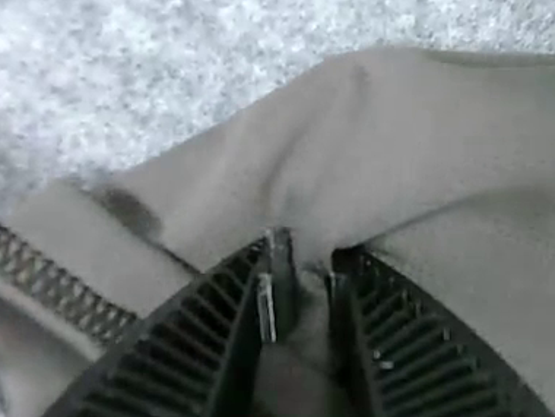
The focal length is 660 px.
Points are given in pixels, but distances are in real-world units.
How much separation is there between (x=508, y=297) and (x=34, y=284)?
8.9cm

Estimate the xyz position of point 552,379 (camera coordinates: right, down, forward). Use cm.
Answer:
(5.5, 3.4, 13.3)

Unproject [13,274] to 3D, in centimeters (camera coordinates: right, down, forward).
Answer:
(-4.6, 1.1, 12.3)

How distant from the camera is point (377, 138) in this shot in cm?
12.4

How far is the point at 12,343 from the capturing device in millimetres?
123

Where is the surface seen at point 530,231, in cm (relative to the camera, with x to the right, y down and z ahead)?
(5.0, 0.5, 13.0)

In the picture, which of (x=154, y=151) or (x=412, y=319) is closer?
(x=412, y=319)

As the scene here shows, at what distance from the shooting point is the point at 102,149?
0.125 m

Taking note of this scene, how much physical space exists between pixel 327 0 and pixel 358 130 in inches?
1.00

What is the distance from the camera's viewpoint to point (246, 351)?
0.356 ft

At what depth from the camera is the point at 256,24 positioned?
0.122m

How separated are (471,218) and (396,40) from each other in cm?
3.8

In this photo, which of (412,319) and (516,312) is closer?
(412,319)

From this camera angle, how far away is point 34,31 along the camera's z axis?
0.119 metres

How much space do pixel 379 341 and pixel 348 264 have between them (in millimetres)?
23

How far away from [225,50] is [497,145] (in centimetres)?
5.5

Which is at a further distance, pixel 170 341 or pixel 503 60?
pixel 503 60

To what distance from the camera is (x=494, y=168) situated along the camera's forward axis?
127mm

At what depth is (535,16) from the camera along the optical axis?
128 mm

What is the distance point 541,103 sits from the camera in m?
0.127

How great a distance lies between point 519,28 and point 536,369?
68 mm
